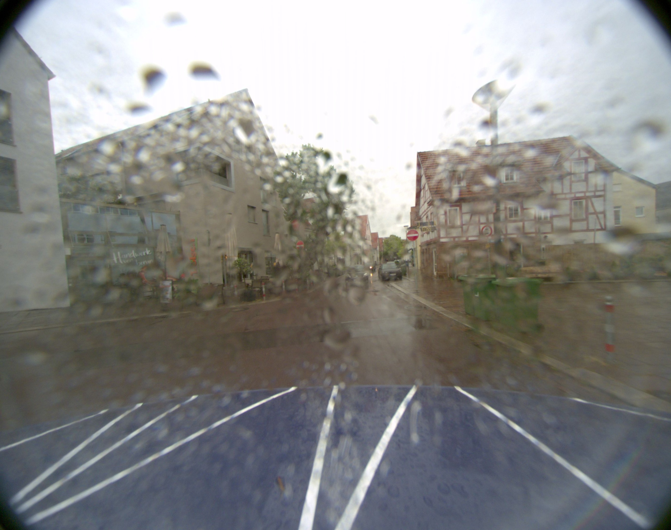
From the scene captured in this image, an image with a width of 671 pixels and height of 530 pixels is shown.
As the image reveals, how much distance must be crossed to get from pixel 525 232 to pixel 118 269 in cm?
2528

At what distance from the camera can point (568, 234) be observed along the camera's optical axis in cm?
1654

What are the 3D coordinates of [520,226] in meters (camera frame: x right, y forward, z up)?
(12.33, 15.80, 2.74)

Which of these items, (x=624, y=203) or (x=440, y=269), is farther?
(x=624, y=203)

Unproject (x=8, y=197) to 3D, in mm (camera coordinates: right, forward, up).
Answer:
(-14112, 10133, 3008)

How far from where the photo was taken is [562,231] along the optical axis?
16561 mm

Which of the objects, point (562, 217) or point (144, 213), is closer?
point (144, 213)

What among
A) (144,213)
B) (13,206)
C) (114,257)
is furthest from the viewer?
(144,213)

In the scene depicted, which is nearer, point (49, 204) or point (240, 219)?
point (49, 204)

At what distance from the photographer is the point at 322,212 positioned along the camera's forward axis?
1836cm

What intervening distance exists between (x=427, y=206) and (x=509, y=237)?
20.9ft

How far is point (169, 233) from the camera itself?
15349 millimetres

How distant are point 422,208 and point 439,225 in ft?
21.8

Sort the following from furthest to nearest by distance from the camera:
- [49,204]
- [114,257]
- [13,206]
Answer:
[114,257] > [49,204] > [13,206]

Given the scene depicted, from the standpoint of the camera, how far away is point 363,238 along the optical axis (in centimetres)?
6247

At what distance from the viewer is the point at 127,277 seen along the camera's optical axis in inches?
492

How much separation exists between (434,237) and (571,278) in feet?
27.1

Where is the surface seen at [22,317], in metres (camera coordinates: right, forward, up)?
(-13.75, 10.29, -2.19)

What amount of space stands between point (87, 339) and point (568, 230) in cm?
2534

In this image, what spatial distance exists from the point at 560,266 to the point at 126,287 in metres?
23.7

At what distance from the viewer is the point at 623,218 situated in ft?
79.3

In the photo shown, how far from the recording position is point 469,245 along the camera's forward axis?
53.3 feet

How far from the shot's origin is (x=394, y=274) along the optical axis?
65.0 feet
